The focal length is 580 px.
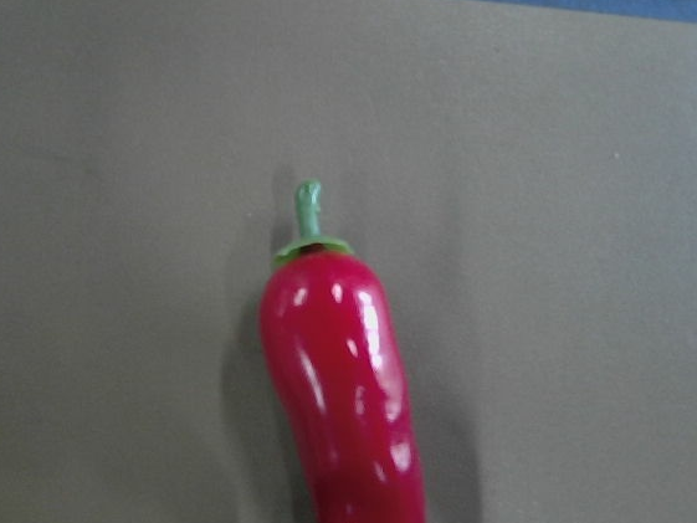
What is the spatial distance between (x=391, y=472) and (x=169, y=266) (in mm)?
80

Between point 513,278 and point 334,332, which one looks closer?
point 334,332

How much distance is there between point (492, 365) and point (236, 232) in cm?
8.3

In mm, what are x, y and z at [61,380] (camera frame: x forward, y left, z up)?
(152, 76, -32)

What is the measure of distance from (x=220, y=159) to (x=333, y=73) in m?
0.042

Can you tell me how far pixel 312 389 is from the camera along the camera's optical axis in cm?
13.2

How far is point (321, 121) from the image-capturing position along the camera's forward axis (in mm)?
168

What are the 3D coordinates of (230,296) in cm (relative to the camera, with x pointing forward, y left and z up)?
(16.0, 3.3, -1.0)

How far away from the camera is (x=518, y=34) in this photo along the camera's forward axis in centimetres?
17.8

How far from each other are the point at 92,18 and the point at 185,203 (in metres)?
0.060

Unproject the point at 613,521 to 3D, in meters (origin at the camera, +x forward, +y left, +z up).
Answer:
(0.168, -0.076, -0.075)

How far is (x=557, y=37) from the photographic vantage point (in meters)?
0.180

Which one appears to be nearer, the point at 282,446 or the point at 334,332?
the point at 334,332

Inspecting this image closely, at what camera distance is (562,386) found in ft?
0.557

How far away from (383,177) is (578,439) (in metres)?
0.095

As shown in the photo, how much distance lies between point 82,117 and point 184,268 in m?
0.051

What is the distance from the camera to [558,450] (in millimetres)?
168

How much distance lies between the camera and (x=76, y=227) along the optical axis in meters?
0.157

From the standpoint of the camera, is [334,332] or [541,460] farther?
[541,460]

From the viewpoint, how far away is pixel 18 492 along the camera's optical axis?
149mm

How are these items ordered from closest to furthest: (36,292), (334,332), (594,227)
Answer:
(334,332)
(36,292)
(594,227)

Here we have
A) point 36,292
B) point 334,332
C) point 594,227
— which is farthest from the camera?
point 594,227

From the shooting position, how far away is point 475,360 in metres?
0.167
